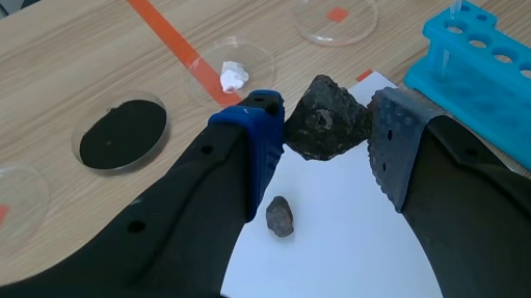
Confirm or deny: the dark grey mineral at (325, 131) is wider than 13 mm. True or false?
true
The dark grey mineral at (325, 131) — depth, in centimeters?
The camera is 14.0 cm from the dark grey mineral at (325, 131).
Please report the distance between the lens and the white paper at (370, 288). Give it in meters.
About 0.274 m.
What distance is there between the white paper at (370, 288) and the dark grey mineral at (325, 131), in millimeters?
Just about 180 mm.
